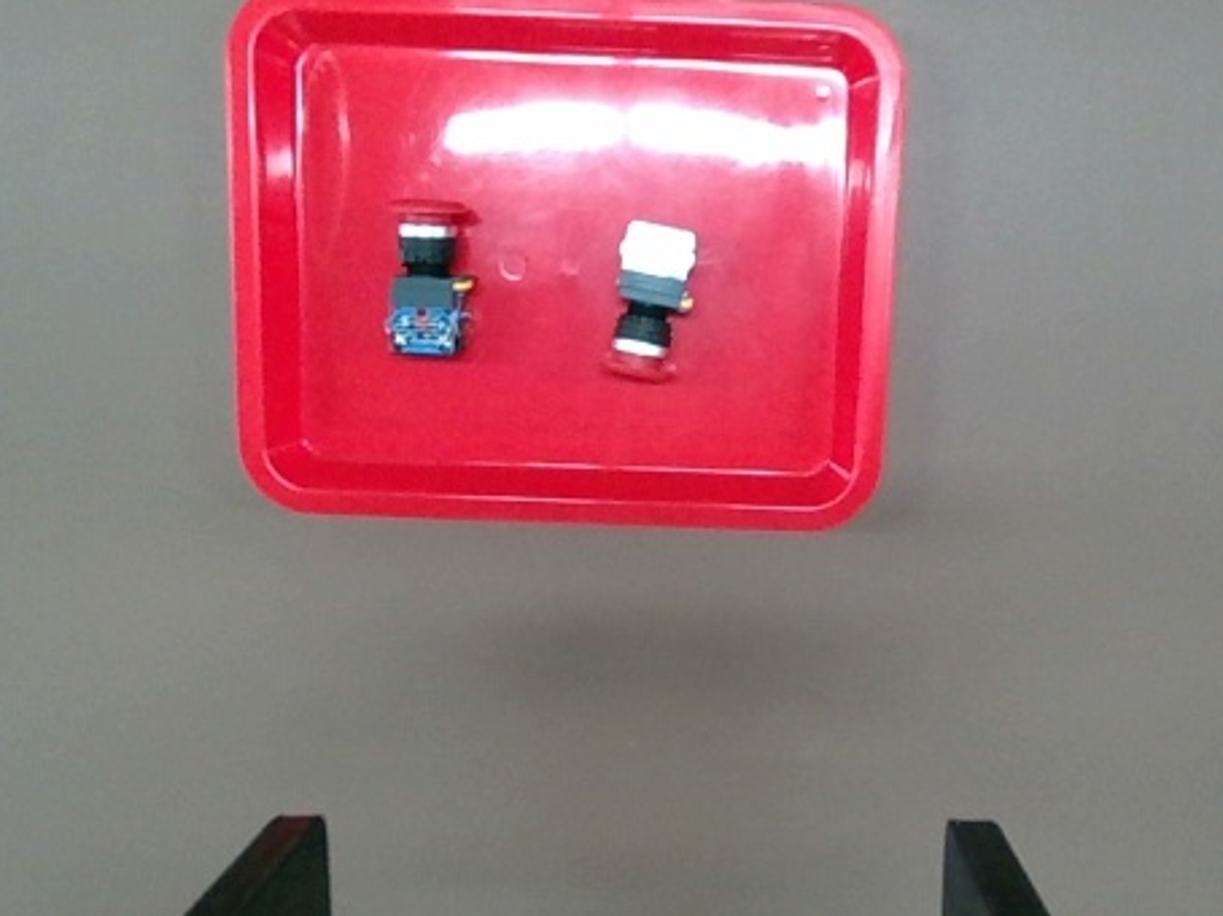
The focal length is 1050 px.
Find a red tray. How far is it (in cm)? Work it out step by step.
Location: (569, 114)
Endpoints: (236, 244), (893, 267)
Span in pixels = √((893 − 236)² + (267 − 244)²) = 657 px
Actual span ≈ 33.1 cm
Distance from the camera = focal length × actual span / span in pixels = 1050 × 33.1 / 657 = 52.9 cm
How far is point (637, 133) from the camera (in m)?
0.541
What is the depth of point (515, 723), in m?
0.592
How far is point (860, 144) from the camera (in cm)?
53.5
